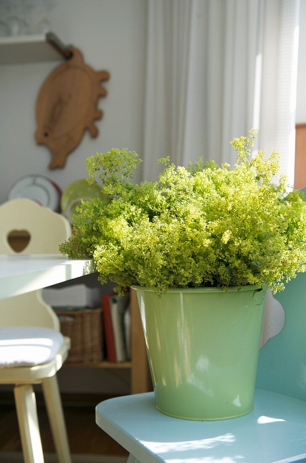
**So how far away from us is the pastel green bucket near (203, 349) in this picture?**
roughly 141.6 cm

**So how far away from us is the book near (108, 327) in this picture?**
roughly 257.6 cm

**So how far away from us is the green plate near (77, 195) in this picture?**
roughly 279.1 cm

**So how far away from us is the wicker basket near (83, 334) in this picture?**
roughly 258.7 cm

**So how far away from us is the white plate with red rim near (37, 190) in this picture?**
roughly 288.0 cm

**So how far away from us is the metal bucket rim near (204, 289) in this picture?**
roughly 140.3 cm

